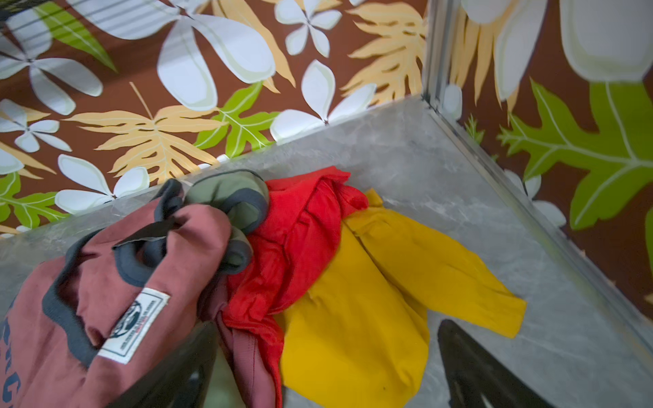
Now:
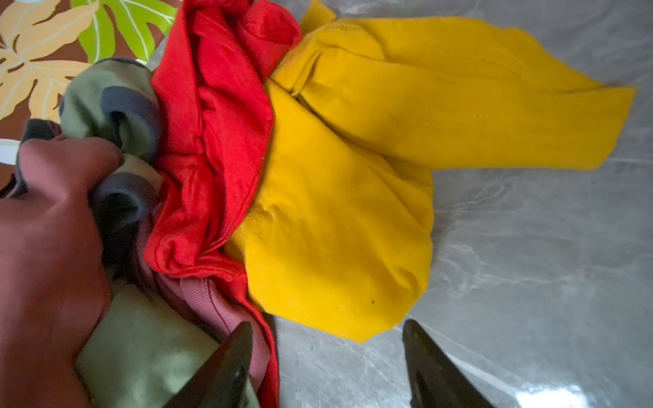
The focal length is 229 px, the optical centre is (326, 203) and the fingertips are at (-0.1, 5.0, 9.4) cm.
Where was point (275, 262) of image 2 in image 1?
[314, 340]
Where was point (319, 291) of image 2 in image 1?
[345, 371]
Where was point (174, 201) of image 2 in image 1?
[254, 270]
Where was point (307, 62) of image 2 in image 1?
[369, 223]
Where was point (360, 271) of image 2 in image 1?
[377, 363]
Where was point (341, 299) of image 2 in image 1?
[361, 381]
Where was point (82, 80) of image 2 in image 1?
[231, 177]
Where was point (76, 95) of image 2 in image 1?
[220, 182]
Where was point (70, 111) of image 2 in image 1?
[210, 188]
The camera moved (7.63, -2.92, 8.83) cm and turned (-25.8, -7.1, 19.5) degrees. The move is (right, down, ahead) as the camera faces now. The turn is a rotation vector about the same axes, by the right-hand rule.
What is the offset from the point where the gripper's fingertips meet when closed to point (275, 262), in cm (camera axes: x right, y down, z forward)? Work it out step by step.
Same point in image 1: (314, 340)
Lens distortion: small
With the camera's turn undone = (314, 340) rotated by (25.8, 7.1, -19.5) degrees = (366, 218)
Disparity in x = 366 − 275 = 91 px
Pixels from centre = 366 − 326 = 40 px
Depth = (focal length × move right − pixels from centre × move ahead) ÷ disparity = (229 × 7.63 − 40 × 8.83) ÷ 91 = (1747.27 − 353.2) ÷ 91 = 1394.07 ÷ 91 = 15.3 cm
Right of the camera ≈ -3.4 cm
Down from the camera ≈ 3.8 cm
From the fingertips = (right, down, depth) − fingertips = (-3.4, 3.8, 15.3) − (-0.1, 5.0, 9.4) = (-3.3, -1.2, 5.9) cm
Would the fingertips close on that exact spot? no
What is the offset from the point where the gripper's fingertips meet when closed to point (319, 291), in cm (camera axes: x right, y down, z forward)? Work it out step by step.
Same point in image 1: (345, 371)
Lens distortion: small
With the camera's turn undone = (345, 371) rotated by (25.8, 7.1, -19.5) degrees = (399, 232)
Disparity in x = 399 − 319 = 80 px
Pixels from centre = 399 − 326 = 73 px
Depth = (focal length × move right − pixels from centre × move ahead) ÷ disparity = (229 × 7.63 − 73 × 8.83) ÷ 80 = (1747.27 − 644.59) ÷ 80 = 1102.68 ÷ 80 = 13.8 cm
Right of the camera ≈ -0.4 cm
Down from the camera ≈ 5.0 cm
From the fingertips = (right, down, depth) − fingertips = (-0.4, 5.0, 13.8) − (-0.1, 5.0, 9.4) = (-0.3, 0.0, 4.4) cm
Would the fingertips close on that exact spot? no
